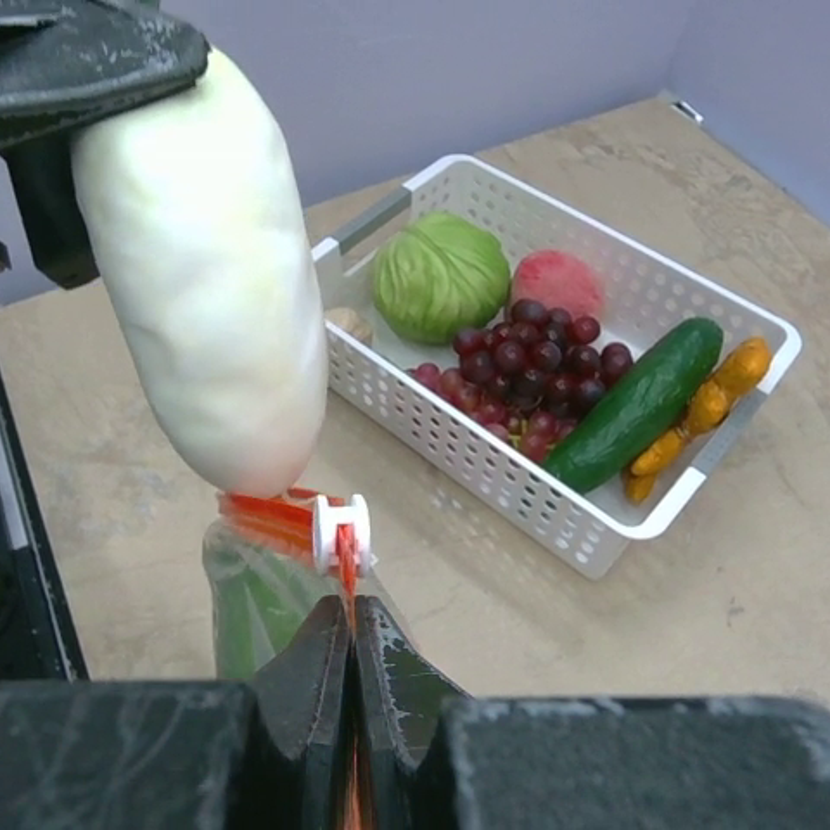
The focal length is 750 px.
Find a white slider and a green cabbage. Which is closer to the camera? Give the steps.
White slider: pixel (331, 517), depth ≈ 14.1 cm
Green cabbage: pixel (443, 272), depth ≈ 52.1 cm
Compare the depths: 14.1 < 52.1
Answer: white slider
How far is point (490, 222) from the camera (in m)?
0.612
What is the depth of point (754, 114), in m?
0.730
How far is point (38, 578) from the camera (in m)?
0.476
